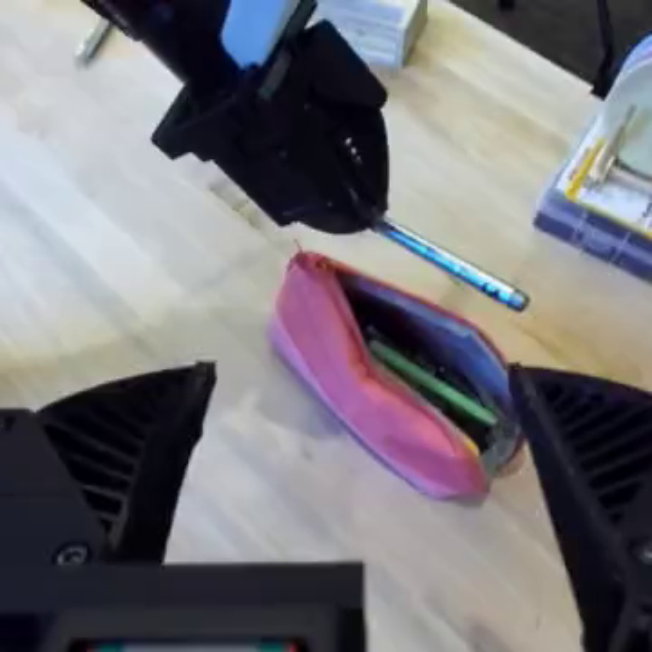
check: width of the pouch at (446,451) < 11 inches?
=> Yep.
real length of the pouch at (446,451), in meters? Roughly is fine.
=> I'd put the pouch at (446,451) at 0.23 meters.
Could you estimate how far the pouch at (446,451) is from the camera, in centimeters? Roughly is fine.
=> The depth is 45 centimeters.
